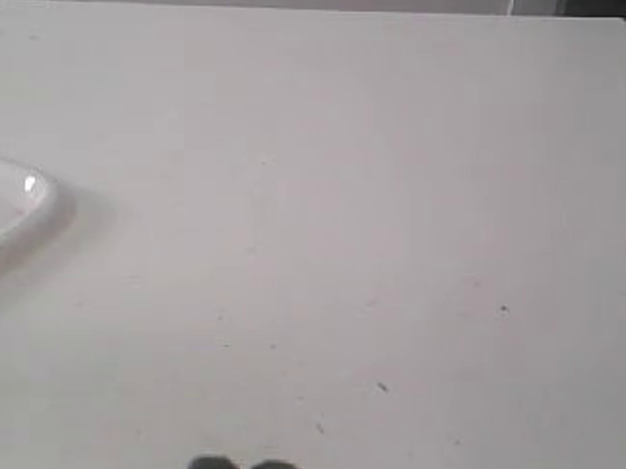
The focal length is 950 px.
the point at <520, 128> camera range (inches) = 22.3
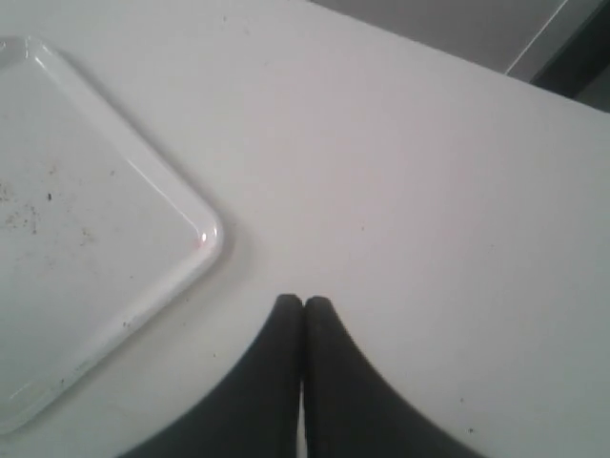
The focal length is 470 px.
the point at <519, 430> camera range (inches) = 13.0
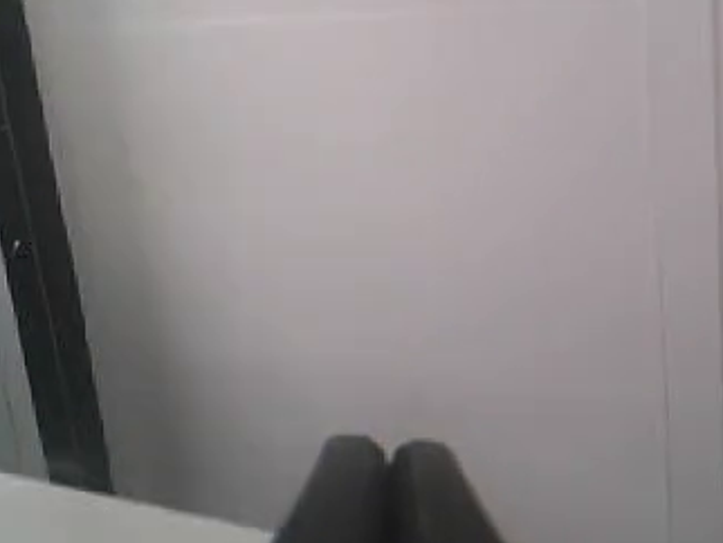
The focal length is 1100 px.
the point at <542, 254> camera range (inches) = 43.0
